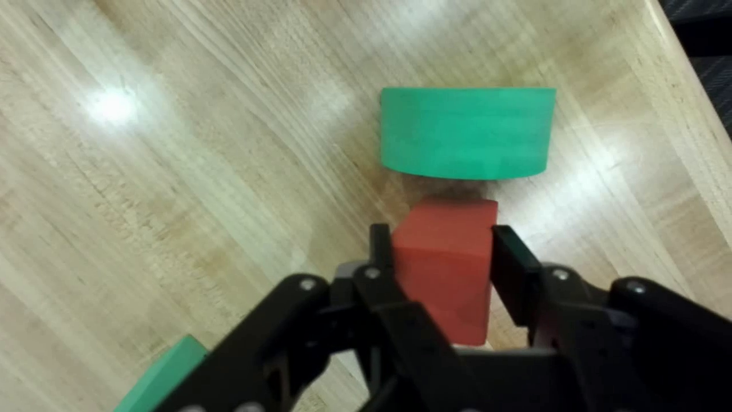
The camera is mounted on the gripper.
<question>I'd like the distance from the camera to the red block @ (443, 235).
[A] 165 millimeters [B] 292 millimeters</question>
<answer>[A] 165 millimeters</answer>
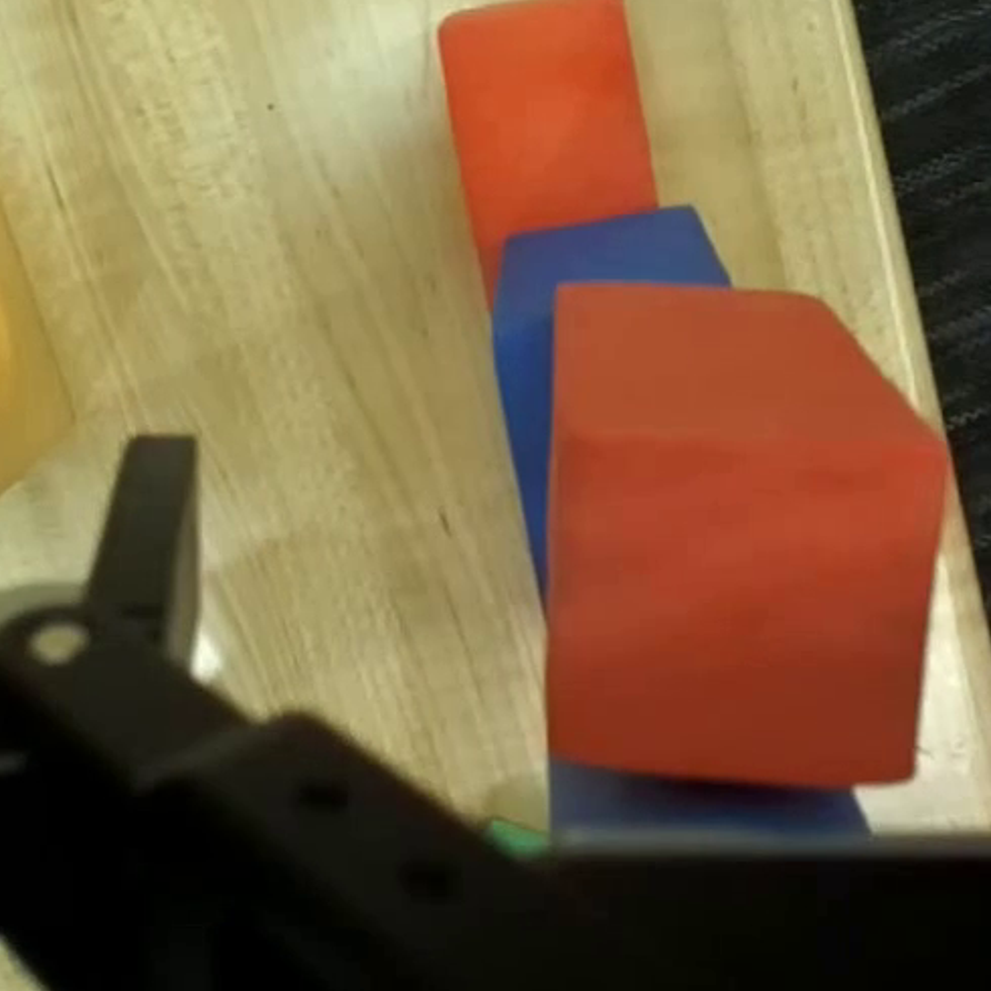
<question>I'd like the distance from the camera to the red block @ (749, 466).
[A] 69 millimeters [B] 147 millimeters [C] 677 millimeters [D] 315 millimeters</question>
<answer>[B] 147 millimeters</answer>
